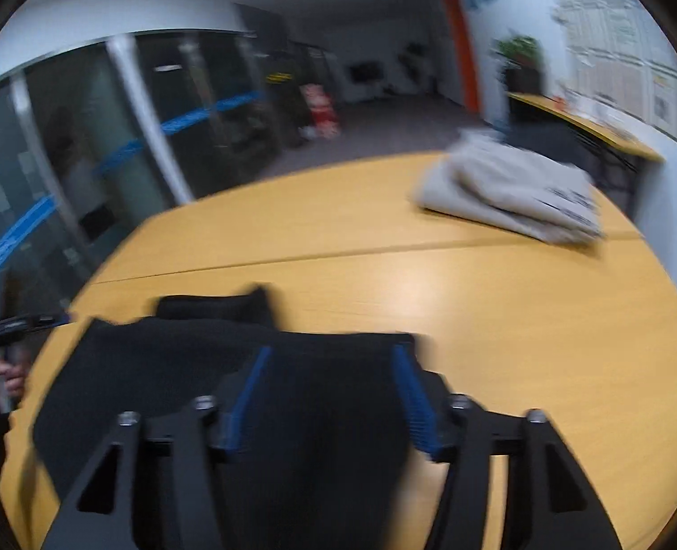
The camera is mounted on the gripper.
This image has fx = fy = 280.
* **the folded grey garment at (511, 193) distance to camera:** 31 centimetres
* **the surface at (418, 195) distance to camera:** 40 centimetres
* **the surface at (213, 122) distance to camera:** 248 centimetres
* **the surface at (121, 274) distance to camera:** 56 centimetres
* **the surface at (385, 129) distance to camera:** 358 centimetres
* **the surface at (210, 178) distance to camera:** 250 centimetres
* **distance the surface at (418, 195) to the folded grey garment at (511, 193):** 14 centimetres
